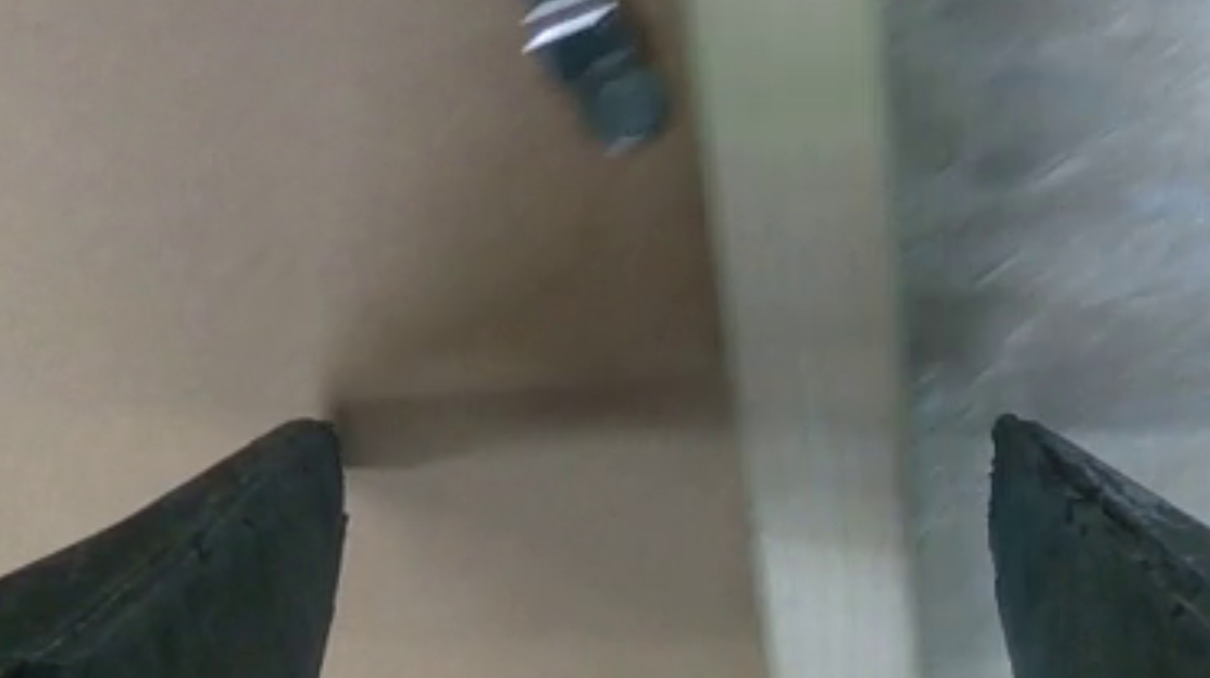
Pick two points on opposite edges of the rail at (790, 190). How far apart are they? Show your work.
Physical size ≈ 1.9 cm
Edges: (706, 197), (892, 183)
Size in the image = √((892 - 706)² + (197 - 183)²) = 187 px
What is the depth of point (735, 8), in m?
0.134
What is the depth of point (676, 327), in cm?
15.3
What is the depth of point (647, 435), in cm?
16.1
